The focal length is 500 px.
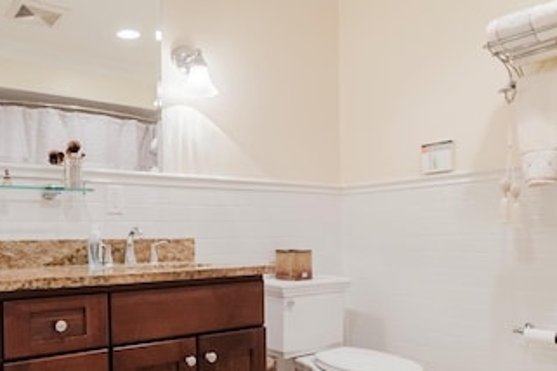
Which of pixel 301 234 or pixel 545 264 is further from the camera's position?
pixel 301 234

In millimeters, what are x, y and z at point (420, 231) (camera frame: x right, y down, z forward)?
(691, 240, 2660)

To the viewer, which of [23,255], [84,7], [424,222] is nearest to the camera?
[23,255]

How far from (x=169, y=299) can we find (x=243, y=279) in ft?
1.00

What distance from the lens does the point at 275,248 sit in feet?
8.70

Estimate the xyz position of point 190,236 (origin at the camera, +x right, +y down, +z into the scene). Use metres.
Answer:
(-0.42, 0.24, 2.30)

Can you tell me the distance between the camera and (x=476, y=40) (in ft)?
8.26

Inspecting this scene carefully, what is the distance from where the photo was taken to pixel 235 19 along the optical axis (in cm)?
260

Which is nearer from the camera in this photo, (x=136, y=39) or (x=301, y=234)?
(x=136, y=39)

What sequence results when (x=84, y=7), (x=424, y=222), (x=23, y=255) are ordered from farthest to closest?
1. (x=424, y=222)
2. (x=84, y=7)
3. (x=23, y=255)

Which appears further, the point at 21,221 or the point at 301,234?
the point at 301,234

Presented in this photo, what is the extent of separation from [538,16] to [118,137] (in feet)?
5.54

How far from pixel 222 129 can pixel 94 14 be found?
79 centimetres

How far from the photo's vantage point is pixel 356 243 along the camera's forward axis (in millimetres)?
2934

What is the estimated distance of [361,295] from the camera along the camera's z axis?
2874mm

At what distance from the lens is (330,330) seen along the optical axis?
2.41m

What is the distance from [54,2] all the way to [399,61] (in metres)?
1.74

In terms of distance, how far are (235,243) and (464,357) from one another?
1.19 meters

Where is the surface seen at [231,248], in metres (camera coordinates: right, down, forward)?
(-0.25, 0.32, 2.47)

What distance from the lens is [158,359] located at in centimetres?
147

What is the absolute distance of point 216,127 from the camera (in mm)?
2480

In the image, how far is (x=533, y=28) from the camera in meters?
2.11

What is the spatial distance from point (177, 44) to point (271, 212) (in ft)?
3.18
